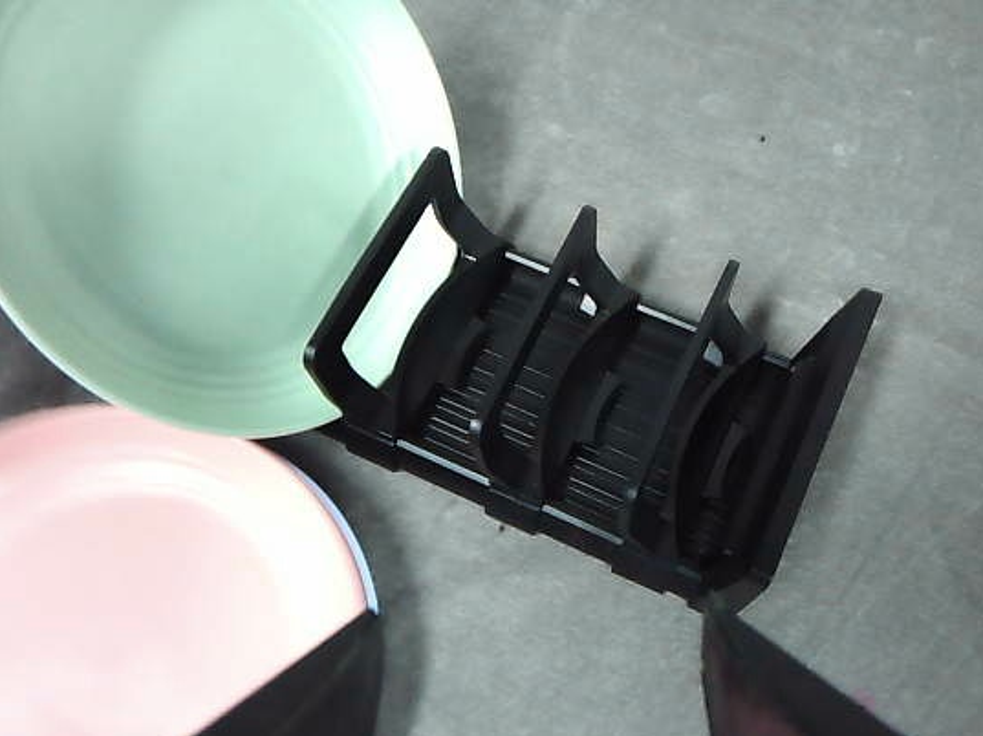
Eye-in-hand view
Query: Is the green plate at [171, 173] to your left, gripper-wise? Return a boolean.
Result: true
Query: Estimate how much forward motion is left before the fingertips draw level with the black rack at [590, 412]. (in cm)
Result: 23.0
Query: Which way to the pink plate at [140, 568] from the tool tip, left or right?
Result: left
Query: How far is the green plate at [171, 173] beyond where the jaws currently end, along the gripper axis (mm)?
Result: 217
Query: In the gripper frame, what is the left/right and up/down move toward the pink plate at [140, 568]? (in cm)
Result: left 16.5, down 10.3
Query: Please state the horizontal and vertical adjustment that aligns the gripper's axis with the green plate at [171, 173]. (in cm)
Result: left 13.6, up 5.2
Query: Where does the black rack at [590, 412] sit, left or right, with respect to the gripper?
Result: right
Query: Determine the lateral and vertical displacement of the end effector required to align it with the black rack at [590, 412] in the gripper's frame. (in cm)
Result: right 2.2, down 4.7
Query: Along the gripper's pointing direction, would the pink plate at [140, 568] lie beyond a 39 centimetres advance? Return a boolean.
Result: false
